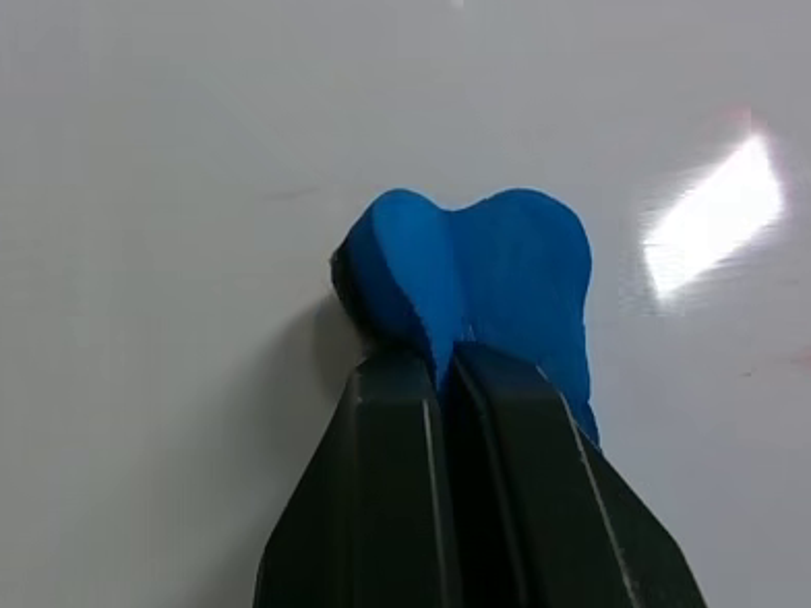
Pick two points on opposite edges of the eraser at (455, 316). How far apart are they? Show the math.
Physical size ≈ 3.1 cm
Endpoints: (354, 316), (584, 316)
Size in the image = 584 − 354 = 230 px
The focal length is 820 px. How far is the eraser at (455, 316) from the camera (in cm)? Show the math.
Distance = focal length × physical size ÷ size in the image = 820 × 3.1 ÷ 230 = 11.1 cm
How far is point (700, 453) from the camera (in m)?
0.111
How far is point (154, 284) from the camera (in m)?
0.121
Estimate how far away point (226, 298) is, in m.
0.119
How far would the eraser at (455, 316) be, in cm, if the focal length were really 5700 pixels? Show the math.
Distance = focal length × physical size ÷ size in the image = 5700 × 3.1 ÷ 230 = 76.8 cm
